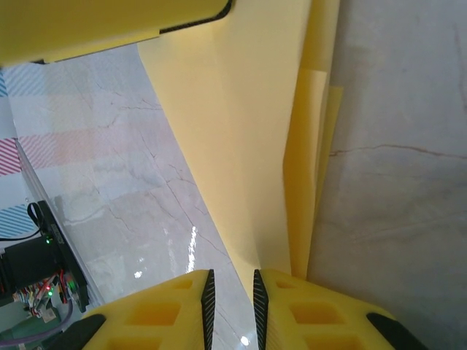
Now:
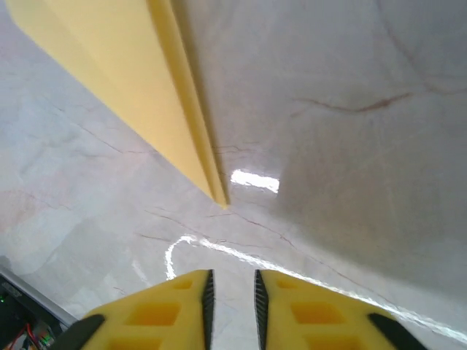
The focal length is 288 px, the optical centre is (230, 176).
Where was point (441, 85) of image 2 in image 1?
out of view
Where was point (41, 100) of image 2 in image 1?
[136, 133]
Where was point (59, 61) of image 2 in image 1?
[168, 117]
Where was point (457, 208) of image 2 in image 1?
out of view
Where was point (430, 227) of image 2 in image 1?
out of view
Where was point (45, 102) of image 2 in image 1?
[139, 137]
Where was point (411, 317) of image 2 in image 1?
out of view
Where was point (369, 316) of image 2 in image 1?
on the gripper
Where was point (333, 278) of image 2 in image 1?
out of view
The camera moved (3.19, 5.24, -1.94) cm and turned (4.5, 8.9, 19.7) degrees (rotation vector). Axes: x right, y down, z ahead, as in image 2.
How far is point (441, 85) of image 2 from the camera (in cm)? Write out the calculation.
Same point in image 1: out of view, so can't triangulate
Depth by eye ≈ 6.5 cm
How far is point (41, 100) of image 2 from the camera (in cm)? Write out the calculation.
Same point in image 1: (136, 133)
Lens distortion: small
Corrected for the turn = (136, 133) rotated by (-4.5, -8.9, -19.7) degrees = (79, 198)
Parallax in y = 198 - 100 = 98 px
Pixels from centre = 198 - 176 = 22 px
Depth = (focal length * move down - pixels from centre * move ahead) / parallax = (288 * 5.24 - 22 * (-1.94)) / 98 = (1509.12 - (-42.68)) / 98 = 1551.8 / 98 = 15.8 cm
